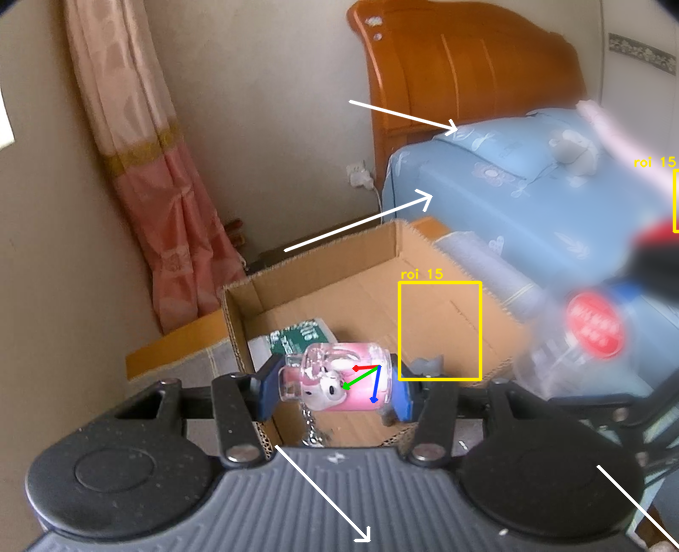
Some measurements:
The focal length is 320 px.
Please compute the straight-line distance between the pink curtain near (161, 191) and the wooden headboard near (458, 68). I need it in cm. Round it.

About 119cm

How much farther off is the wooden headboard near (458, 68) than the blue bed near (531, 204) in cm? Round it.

About 25cm

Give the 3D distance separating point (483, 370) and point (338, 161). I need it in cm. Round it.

About 112cm

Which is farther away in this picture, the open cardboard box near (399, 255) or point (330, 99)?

Point (330, 99)

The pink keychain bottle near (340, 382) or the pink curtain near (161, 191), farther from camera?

The pink curtain

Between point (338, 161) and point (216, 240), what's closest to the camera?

Point (216, 240)

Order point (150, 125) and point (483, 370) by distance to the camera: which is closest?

Point (483, 370)

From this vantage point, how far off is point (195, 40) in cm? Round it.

About 71cm

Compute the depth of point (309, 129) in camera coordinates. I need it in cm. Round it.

About 110cm

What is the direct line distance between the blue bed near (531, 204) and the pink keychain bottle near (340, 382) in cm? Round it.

About 86cm

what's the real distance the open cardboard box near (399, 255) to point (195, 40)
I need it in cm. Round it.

About 96cm

